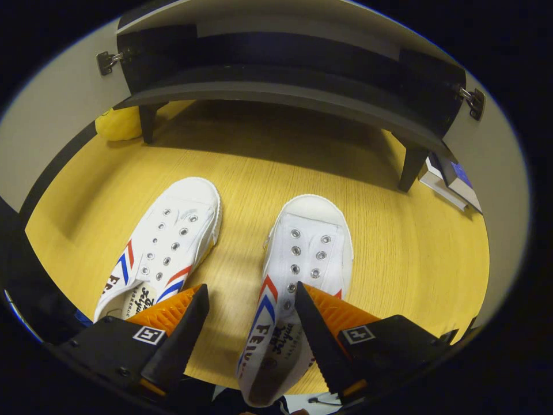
Query: What's the camera depth reading for the shoe cabinet located at (286, 86) (cm)? Leave out the unit.
Result: 16.7
Query: What's the camera depth reading for the surface at (190, 335) (cm)? Leave out the unit.
Result: 7.8
Query: What's the camera depth reading for the wooden table located at (401, 248) (cm)? Leave out the unit.
Result: 19.4
Query: What's the camera depth reading for the surface at (143, 211) (cm)? Leave out the unit.
Result: 18.6
Query: What's the camera depth reading for the surface at (245, 340) (cm)? Leave out the unit.
Result: 12.5
Query: What's the camera depth reading for the surface at (331, 323) (cm)? Leave out the unit.
Result: 8.2
